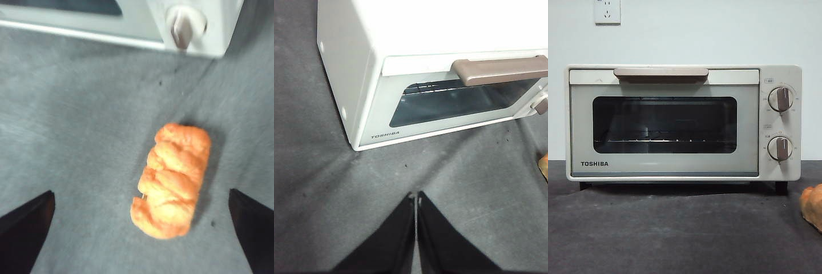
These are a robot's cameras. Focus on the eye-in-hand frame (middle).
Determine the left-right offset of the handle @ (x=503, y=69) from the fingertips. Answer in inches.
4 inches right, approximately.

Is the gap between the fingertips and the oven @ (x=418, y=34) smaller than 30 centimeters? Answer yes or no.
yes

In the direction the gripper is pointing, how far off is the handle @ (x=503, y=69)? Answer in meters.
Roughly 0.17 meters ahead of the tips.

